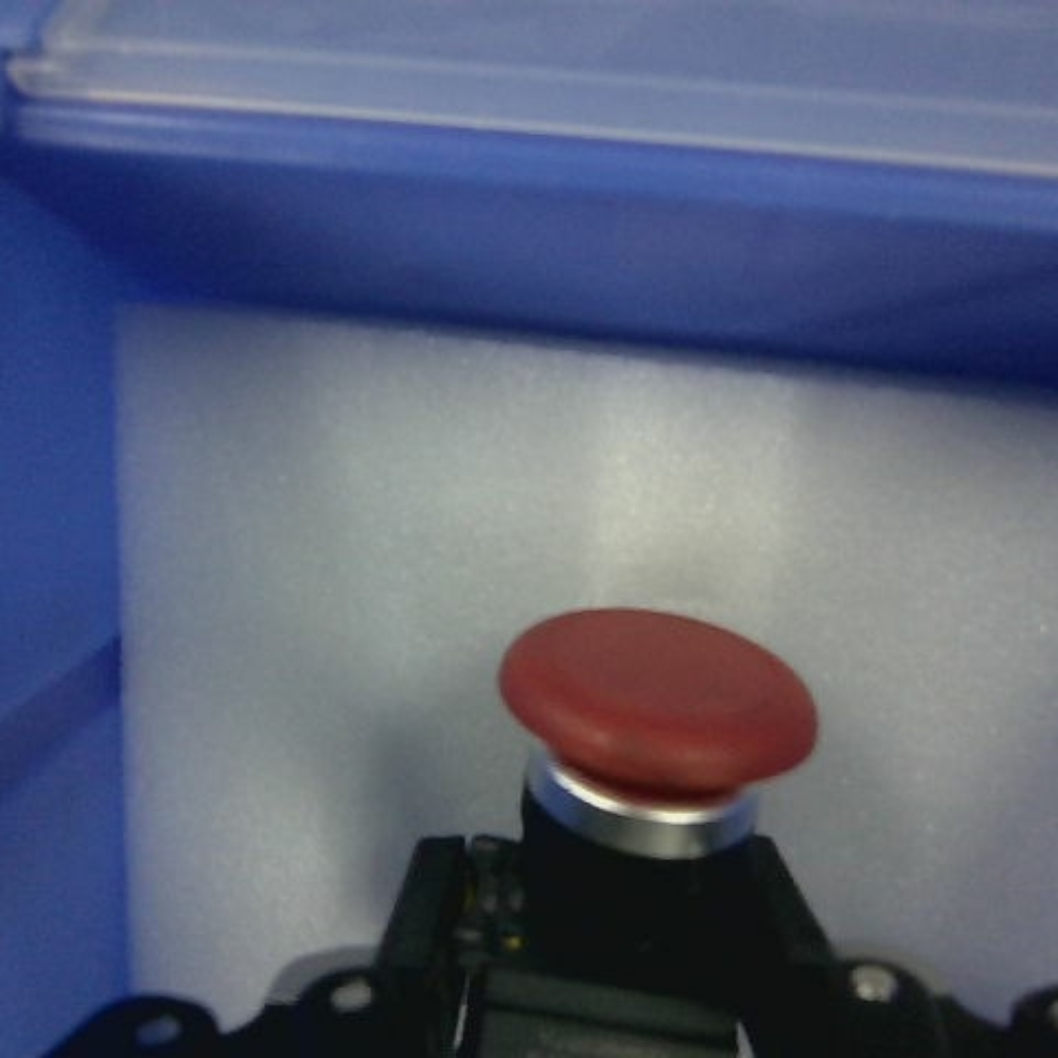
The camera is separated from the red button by 13.2 cm.
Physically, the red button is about 4.0 cm in length.
